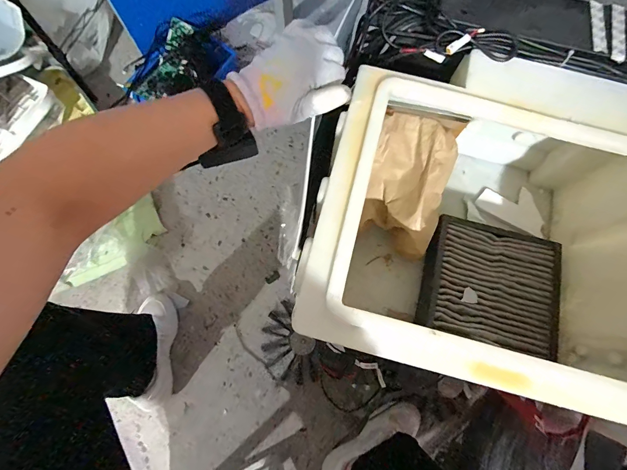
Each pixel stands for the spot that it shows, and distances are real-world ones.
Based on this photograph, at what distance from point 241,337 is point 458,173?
0.654m

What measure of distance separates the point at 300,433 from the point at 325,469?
0.316 feet

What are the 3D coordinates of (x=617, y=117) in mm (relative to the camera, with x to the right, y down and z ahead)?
(347, -134, 370)

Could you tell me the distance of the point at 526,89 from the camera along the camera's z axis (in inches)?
15.02

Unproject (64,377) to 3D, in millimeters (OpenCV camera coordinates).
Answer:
(-424, 243, 551)

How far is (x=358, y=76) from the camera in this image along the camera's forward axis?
37.7 centimetres

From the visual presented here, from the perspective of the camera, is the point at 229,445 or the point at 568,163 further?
the point at 229,445

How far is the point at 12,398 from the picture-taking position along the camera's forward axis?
0.486m

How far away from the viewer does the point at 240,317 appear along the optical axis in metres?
0.878

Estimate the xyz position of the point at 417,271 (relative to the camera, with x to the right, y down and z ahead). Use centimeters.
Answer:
(17.1, 5.9, 53.0)

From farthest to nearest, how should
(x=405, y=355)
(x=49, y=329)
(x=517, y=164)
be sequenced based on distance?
(x=517, y=164) > (x=49, y=329) > (x=405, y=355)

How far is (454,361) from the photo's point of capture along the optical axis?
0.299 meters

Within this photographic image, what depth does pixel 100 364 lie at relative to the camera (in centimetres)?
61.1

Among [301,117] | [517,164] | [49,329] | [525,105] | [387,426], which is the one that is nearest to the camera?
[301,117]

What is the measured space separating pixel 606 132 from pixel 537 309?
25.0 centimetres

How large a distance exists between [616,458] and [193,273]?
34.69 inches

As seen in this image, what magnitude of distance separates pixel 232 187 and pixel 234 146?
62.4 centimetres

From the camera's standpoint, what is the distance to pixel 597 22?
389 millimetres

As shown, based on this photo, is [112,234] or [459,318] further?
[112,234]

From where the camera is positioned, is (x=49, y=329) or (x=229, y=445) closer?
(x=49, y=329)

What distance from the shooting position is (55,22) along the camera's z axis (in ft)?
2.655

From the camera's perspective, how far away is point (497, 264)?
494mm

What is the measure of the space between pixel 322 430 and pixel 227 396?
254 millimetres
